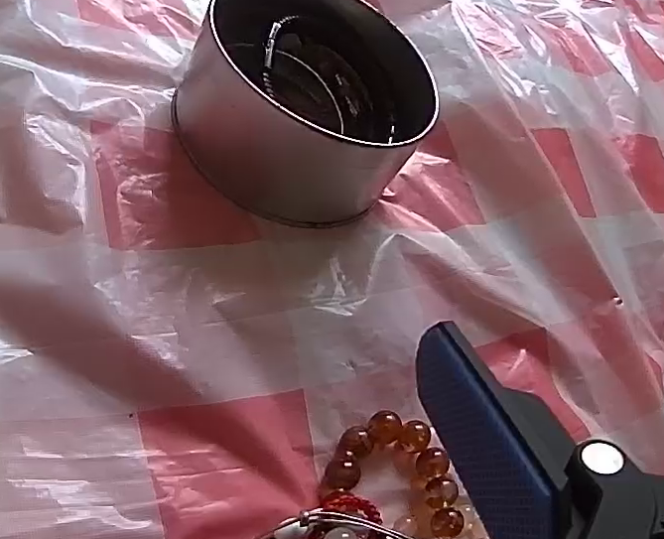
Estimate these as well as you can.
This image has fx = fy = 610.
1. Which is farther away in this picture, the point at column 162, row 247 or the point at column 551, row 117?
point at column 551, row 117
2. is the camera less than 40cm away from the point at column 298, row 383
yes
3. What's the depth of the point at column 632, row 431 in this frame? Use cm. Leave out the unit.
24.3
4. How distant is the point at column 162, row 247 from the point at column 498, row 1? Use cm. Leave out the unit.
32.6
